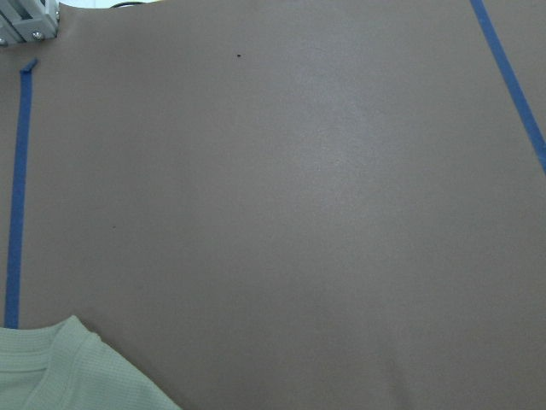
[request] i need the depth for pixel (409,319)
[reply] 261 mm
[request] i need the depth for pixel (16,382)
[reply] 256 mm
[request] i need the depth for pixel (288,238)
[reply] 284 mm
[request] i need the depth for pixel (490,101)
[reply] 316 mm
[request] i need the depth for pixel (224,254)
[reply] 281 mm
